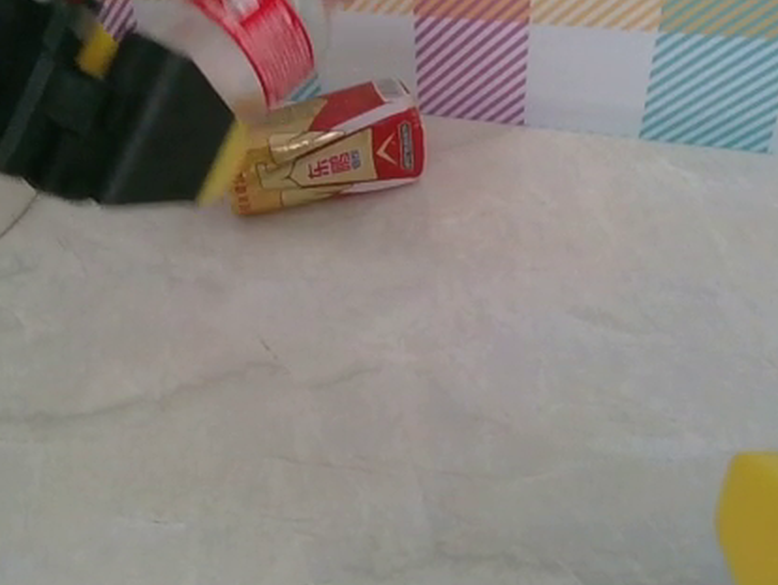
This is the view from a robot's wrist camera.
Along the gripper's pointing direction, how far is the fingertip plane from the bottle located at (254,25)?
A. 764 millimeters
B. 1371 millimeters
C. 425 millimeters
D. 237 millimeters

D.

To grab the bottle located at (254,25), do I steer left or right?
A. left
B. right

A.

